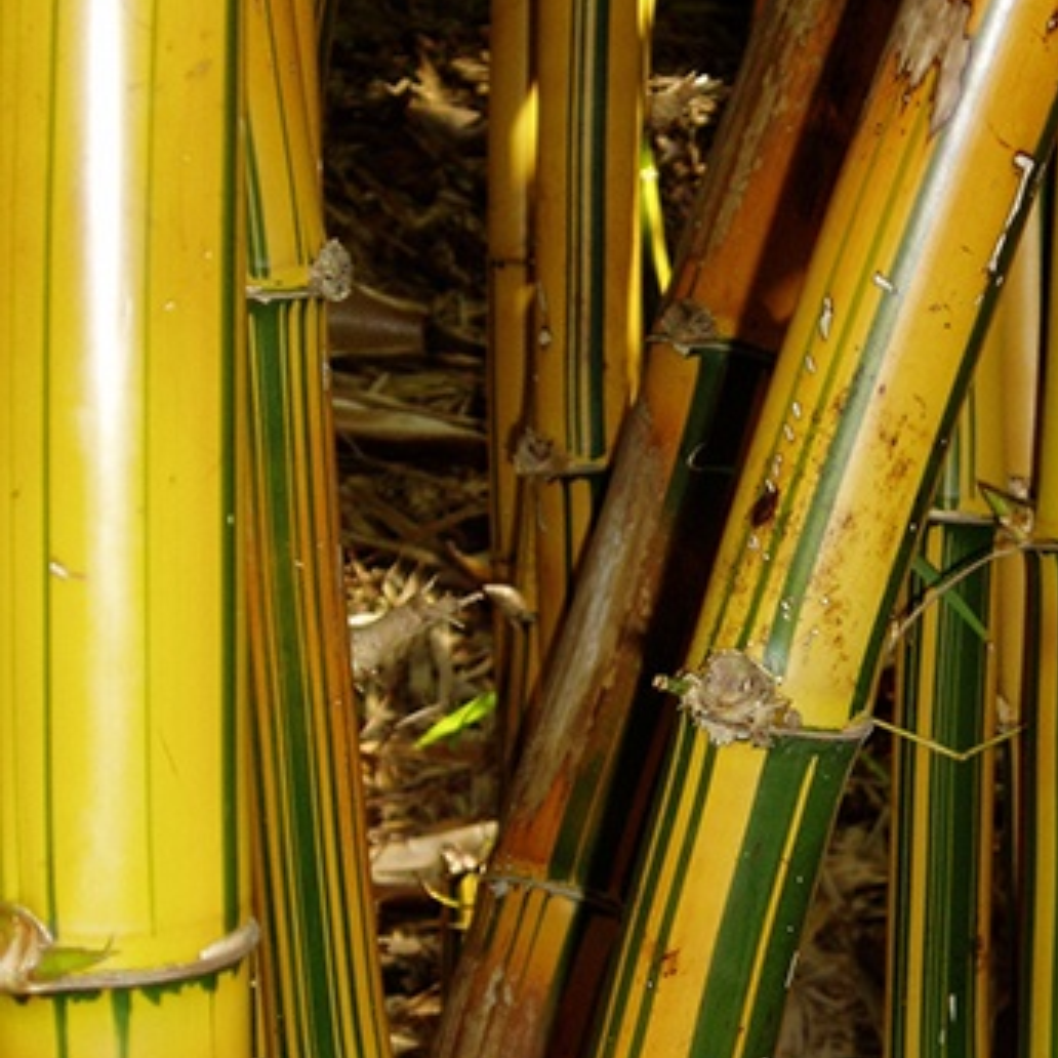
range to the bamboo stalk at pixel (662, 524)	1.7 m
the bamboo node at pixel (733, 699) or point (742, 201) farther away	point (742, 201)
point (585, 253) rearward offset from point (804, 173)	0.3 m
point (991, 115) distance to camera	1.4 m
